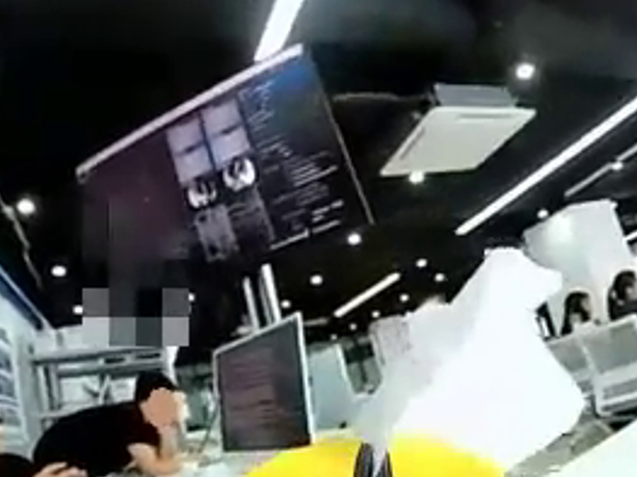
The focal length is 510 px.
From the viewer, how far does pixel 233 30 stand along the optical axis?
263.0 cm

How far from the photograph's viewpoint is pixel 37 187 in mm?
3537

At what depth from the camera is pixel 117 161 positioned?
101.9 cm

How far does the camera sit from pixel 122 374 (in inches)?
190.62

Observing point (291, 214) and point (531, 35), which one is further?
point (531, 35)

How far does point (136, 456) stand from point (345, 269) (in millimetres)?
3493

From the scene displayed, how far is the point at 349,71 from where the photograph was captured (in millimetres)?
3108

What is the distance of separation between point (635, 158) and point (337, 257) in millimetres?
3648

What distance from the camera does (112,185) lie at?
102.6cm

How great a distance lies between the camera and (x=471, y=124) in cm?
328.8

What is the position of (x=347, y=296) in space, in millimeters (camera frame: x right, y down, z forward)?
(307, 625, 5455)

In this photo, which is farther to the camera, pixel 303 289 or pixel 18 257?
pixel 303 289

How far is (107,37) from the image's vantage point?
2.47m

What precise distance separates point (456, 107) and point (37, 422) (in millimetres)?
4528

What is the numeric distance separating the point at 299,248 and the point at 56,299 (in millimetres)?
5080

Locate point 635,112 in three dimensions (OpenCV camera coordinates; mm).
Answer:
(3065, -1205, 4158)

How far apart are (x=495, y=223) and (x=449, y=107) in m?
2.80

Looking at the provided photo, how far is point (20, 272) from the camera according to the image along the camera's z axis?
14.451 ft

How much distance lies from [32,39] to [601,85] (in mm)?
4107

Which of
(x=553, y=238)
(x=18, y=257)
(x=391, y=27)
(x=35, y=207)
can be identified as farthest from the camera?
(x=553, y=238)

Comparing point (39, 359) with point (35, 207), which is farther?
point (39, 359)

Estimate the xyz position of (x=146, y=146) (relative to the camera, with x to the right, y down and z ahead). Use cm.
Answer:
(-35.5, -18.3, 99.3)

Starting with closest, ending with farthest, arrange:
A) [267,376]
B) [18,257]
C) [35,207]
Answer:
[267,376], [35,207], [18,257]
